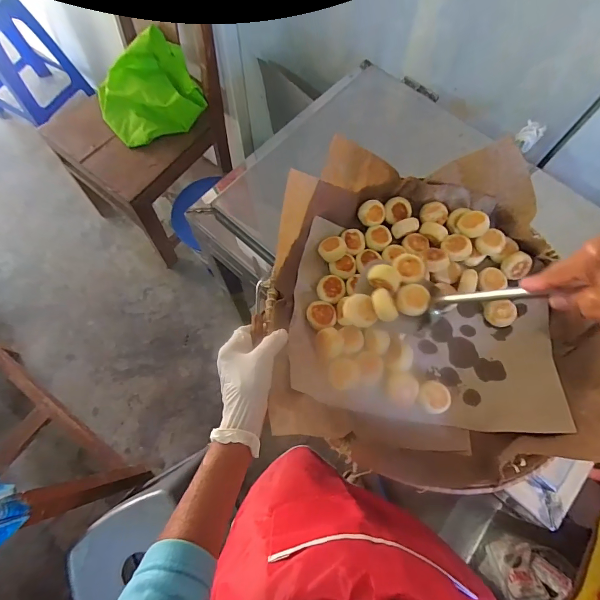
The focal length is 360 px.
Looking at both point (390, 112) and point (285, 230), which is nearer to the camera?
point (285, 230)

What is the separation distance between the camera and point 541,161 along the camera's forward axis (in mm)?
760

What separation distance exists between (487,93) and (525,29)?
117mm

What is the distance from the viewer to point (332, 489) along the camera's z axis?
1.924 ft

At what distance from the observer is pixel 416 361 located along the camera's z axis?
1.619ft

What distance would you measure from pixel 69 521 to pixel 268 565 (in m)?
1.133

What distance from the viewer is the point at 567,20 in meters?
0.589

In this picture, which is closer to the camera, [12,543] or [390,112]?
[390,112]

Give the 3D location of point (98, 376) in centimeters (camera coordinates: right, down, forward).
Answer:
(-69.0, 26.3, 122.0)

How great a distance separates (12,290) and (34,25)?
0.986 metres

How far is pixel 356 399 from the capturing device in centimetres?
46.7

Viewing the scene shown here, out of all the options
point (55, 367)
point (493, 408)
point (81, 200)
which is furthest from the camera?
point (81, 200)

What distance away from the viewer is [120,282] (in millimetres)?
1313

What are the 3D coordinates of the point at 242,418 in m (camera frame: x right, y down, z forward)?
(-0.059, 0.122, 0.367)

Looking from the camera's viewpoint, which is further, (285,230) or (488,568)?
(488,568)

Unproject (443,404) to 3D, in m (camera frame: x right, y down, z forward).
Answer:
(0.184, 0.134, 0.457)

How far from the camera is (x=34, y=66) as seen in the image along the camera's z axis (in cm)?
156.4

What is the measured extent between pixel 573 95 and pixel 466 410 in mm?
619

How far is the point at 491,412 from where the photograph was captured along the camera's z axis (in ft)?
1.504

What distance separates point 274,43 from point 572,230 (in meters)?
0.899

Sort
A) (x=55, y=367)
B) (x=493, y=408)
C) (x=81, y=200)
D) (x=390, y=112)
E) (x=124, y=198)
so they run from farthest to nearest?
1. (x=81, y=200)
2. (x=55, y=367)
3. (x=124, y=198)
4. (x=390, y=112)
5. (x=493, y=408)

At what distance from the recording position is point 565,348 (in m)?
0.479

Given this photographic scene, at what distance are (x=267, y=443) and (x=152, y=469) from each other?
0.487m
